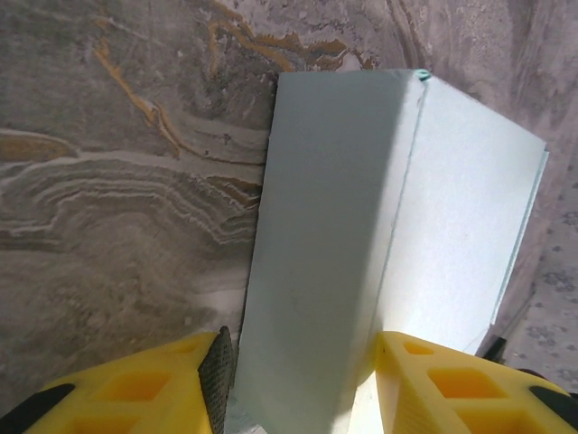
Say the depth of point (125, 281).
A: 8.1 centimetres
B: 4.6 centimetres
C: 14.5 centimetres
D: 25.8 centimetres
A: 8.1 centimetres
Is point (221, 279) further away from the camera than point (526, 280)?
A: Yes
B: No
B: No
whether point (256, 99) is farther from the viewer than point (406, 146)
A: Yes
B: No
A: Yes
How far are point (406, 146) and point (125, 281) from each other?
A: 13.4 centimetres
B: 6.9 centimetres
B: 6.9 centimetres
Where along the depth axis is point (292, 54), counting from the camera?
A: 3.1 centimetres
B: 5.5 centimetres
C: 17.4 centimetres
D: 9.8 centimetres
D: 9.8 centimetres
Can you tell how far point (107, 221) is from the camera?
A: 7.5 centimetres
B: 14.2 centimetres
A: 7.5 centimetres
